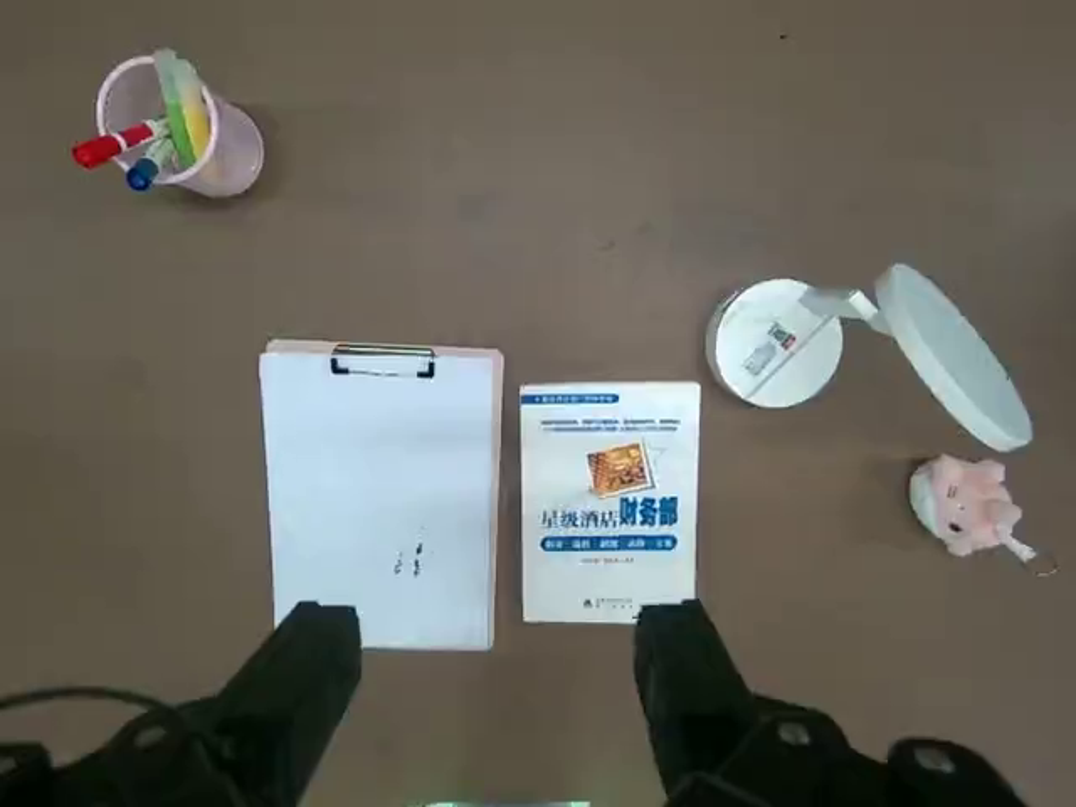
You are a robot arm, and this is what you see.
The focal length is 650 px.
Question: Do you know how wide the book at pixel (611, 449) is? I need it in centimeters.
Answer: 16.8 cm.

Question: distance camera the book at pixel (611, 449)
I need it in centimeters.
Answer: 62.3 cm.

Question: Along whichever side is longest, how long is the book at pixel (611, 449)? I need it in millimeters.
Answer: 242 mm.

